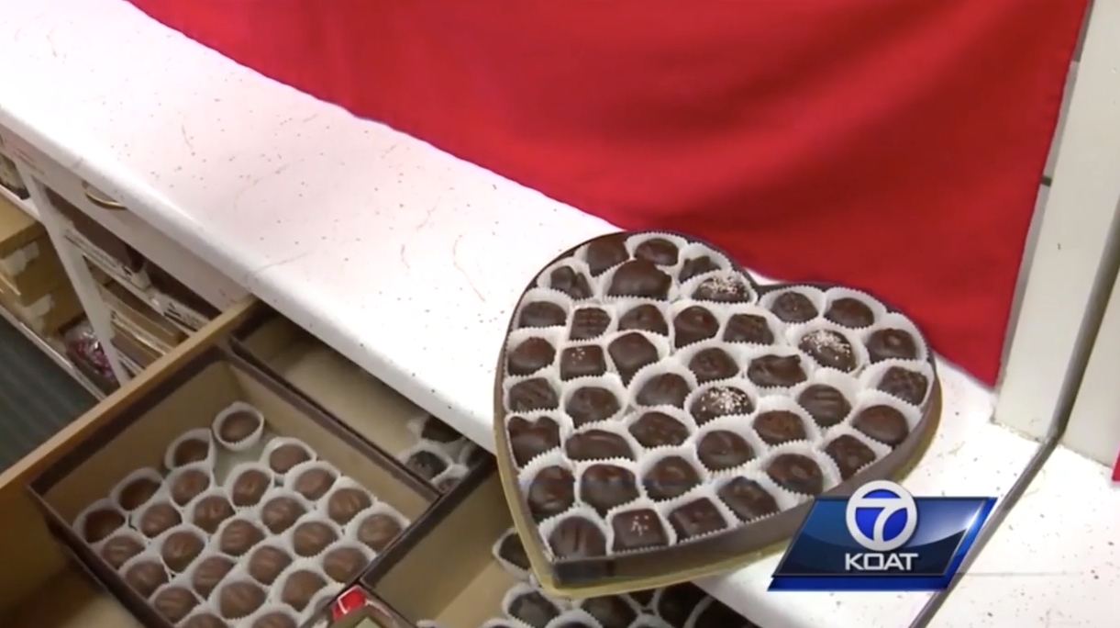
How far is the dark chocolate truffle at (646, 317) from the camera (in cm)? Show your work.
Edge pixels: (619, 321), (667, 327)
Actual span ≈ 3.9 cm
Span in the image = √((667 − 619)² + (327 − 321)²) = 48 px
Focal length ≈ 1070 px
Distance from the camera = focal length × actual span ÷ span in the image = 1070 × 3.9 ÷ 48 = 86.9 cm
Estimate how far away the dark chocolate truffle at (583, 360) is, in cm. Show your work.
Edge pixels: (560, 365), (605, 366)
Actual span ≈ 3.5 cm
Span in the image = √((605 − 560)² + (366 − 365)²) = 45 px
Distance from the camera = focal length × actual span ÷ span in the image = 1070 × 3.5 ÷ 45 = 83.2 cm
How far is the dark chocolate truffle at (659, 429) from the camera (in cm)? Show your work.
Edge pixels: (630, 431), (685, 426)
Actual span ≈ 4.0 cm
Span in the image = √((685 − 630)² + (431 − 426)²) = 55 px
Distance from the camera = focal length × actual span ÷ span in the image = 1070 × 4.0 ÷ 55 = 77.8 cm
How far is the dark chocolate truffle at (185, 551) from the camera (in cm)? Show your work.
Edge pixels: (166, 565), (197, 534)
Actual span ≈ 4.1 cm
Span in the image = √((197 − 166)² + (565 − 534)²) = 44 px
Distance from the camera = focal length × actual span ÷ span in the image = 1070 × 4.1 ÷ 44 = 99.7 cm
